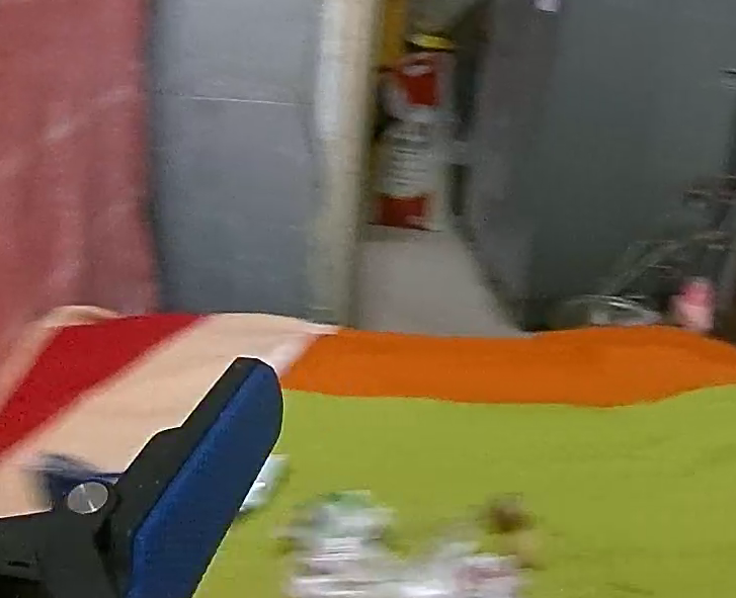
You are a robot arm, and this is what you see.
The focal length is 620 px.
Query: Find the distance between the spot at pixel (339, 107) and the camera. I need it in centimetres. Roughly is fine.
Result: It's about 68 centimetres away.
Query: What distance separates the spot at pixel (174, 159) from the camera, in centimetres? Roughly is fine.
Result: The depth is 70 centimetres.
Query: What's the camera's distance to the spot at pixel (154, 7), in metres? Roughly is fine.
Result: It's about 0.61 metres away.
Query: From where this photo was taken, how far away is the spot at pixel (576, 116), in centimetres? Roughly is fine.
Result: 104 centimetres.
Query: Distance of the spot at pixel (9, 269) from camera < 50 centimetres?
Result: Yes.
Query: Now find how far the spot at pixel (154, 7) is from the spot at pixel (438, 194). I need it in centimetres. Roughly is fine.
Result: Looks like 116 centimetres.
